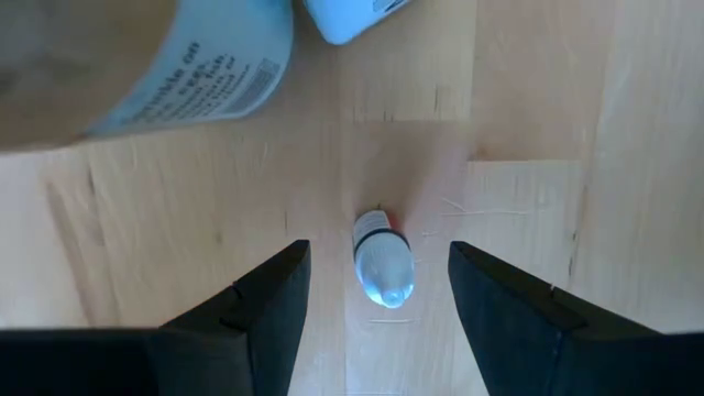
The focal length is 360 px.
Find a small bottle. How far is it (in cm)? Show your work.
Location: (383, 259)
Endpoints: (354, 261), (414, 255)
Size in the image = √((414 - 354)² + (261 - 255)²) = 60 px
Real size ≈ 1.8 cm
Depth = focal length · real size / size in the image = 360 · 1.8 / 60 = 10.8 cm
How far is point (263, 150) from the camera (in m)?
0.132
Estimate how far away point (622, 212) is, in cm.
13.9
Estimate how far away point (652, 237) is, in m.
0.141
